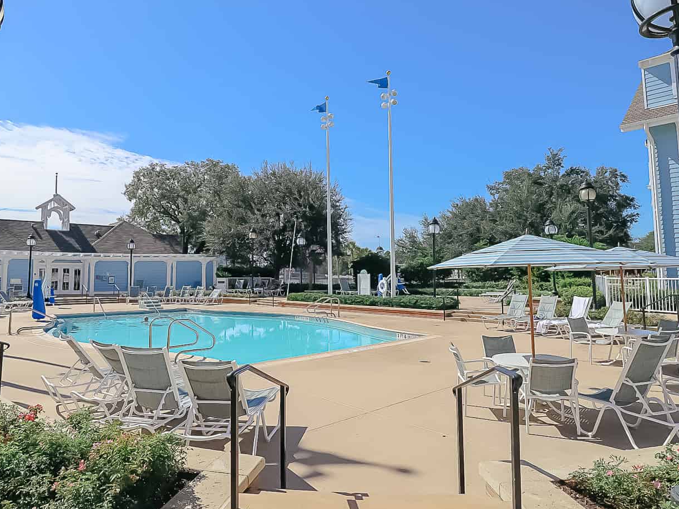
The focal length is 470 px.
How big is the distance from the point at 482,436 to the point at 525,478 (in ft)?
5.28

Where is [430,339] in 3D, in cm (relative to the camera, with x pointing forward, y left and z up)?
(1221, -226, -212)

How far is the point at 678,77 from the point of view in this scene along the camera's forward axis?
3004 millimetres

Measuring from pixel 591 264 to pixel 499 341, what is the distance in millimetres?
2512

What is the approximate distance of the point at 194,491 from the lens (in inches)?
122

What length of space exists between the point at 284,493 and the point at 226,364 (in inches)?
61.4

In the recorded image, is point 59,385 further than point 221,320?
No

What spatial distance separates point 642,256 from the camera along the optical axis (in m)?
8.48

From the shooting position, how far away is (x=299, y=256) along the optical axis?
3396 cm

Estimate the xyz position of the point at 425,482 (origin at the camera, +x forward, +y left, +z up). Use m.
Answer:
(3.93, -0.68, -1.82)

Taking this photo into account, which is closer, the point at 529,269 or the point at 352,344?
the point at 529,269

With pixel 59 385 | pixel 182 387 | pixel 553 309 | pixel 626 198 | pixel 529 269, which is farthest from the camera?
pixel 626 198

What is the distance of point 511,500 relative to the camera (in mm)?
3179

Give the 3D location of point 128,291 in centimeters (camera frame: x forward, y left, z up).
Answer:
(2891, 1316, -228)

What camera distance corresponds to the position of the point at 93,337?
15.1m

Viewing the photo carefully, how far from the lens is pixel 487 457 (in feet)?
14.4

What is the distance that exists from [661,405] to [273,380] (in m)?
4.43

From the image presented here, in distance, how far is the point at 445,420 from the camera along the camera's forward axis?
5.53 metres

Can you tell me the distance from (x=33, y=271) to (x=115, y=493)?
1228 inches

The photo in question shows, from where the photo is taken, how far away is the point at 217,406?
14.8ft

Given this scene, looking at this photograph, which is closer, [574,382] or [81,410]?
[81,410]

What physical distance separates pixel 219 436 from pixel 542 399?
3.30 meters

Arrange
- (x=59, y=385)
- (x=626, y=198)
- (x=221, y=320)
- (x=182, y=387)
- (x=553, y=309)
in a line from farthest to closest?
(x=626, y=198) > (x=221, y=320) > (x=553, y=309) > (x=59, y=385) > (x=182, y=387)
